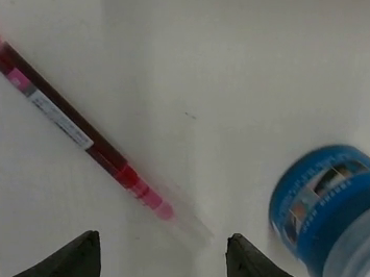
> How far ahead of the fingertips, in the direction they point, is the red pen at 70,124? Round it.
4 centimetres
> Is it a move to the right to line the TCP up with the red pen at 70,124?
no
